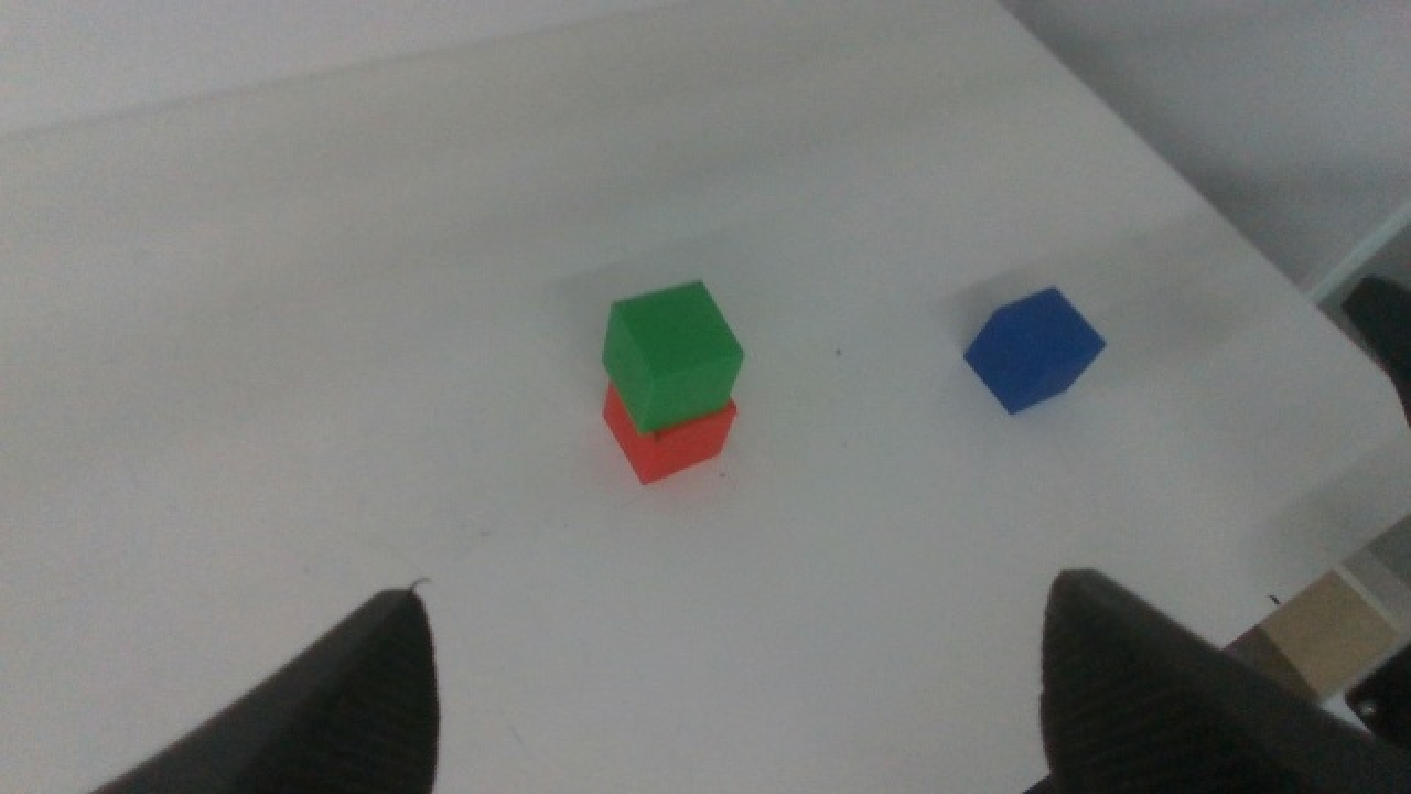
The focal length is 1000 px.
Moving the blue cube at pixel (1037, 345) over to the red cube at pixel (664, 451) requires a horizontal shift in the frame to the left.
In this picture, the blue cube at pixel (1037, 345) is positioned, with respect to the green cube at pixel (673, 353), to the right.
